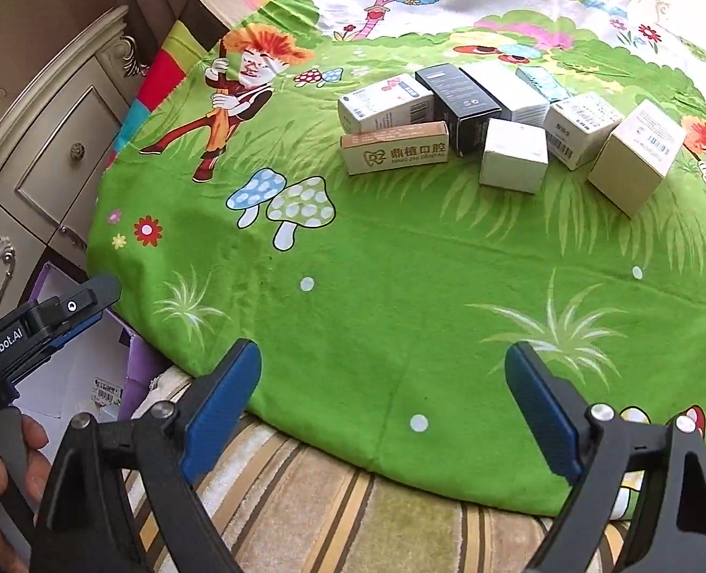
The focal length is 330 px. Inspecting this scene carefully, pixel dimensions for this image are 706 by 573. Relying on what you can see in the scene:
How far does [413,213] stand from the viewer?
22.3cm

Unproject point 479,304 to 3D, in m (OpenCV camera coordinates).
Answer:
(0.075, 0.012, 0.187)

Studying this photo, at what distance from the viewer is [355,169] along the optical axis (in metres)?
0.241

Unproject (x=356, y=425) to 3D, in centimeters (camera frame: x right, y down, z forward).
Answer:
(0.1, 7.9, 17.5)

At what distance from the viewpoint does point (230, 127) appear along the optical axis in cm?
32.0

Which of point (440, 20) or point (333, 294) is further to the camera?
point (440, 20)

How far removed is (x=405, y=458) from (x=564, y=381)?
0.110 m

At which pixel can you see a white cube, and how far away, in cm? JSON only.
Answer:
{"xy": [513, 154], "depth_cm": 18.4}

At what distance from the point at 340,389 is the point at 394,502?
73 mm

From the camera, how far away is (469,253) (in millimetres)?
201

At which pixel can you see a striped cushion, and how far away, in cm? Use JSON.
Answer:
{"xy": [378, 522], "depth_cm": 13.5}

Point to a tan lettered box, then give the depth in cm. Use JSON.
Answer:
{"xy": [394, 150], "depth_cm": 22.2}

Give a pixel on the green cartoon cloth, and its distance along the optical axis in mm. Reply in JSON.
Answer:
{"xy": [378, 291], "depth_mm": 205}

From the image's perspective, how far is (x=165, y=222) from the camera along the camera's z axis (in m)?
0.271

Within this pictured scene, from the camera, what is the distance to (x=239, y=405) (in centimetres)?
10.0

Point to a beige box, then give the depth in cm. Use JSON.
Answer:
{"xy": [636, 154], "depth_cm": 14.3}

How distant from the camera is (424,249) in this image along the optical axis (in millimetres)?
210

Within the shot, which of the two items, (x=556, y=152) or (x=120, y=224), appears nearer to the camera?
(x=556, y=152)

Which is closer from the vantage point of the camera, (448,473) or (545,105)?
(448,473)

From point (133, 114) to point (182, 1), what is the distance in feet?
0.761

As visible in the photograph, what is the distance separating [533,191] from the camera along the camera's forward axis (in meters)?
0.203

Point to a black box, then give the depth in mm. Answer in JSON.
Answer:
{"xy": [457, 100], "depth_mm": 209}

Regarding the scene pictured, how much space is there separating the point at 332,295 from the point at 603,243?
0.623 ft
